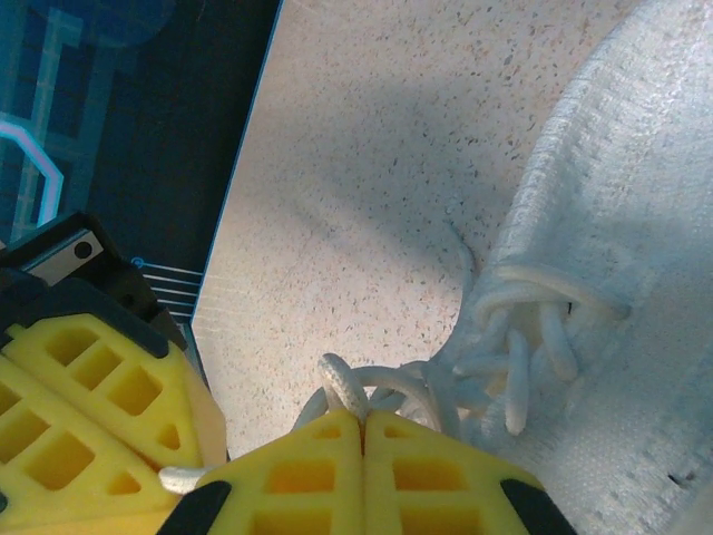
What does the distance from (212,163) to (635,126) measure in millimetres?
622

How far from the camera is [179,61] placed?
588 mm

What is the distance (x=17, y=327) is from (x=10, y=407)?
0.070 feet

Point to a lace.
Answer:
(347, 390)

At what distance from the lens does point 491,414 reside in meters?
0.108

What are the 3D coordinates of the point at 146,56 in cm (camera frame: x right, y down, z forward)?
(-27.9, -28.4, 56.9)

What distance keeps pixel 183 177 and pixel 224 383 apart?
0.334 meters

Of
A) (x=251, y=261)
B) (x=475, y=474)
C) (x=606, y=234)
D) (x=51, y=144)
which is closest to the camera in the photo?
(x=475, y=474)

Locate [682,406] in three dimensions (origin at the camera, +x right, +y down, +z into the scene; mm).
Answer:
(72, 30, 95)

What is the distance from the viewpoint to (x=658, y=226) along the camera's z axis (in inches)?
4.27

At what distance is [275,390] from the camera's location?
1.144 feet

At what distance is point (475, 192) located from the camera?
0.204 m

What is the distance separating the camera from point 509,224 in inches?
5.02

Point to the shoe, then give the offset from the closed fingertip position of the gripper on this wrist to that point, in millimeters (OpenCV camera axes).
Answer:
(624,223), offset (71, -48, 24)

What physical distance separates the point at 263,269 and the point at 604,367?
0.359 meters

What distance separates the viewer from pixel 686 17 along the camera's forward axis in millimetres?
110

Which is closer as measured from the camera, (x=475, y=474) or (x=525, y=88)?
(x=475, y=474)

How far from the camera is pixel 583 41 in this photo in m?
0.169
